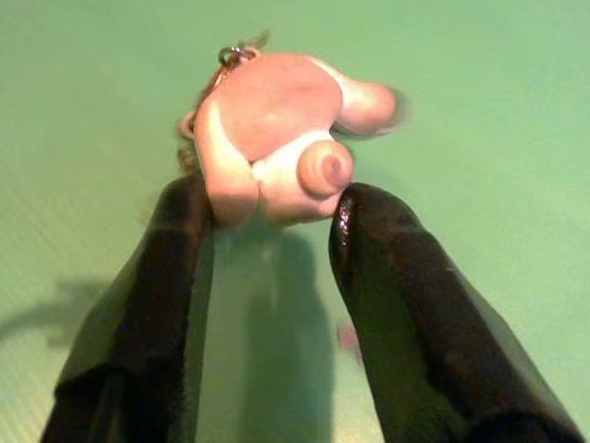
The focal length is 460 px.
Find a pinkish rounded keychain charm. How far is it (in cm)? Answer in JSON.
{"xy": [273, 134], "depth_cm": 9.5}
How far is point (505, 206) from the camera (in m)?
0.19
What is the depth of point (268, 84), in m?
0.10
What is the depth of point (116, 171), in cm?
18.9
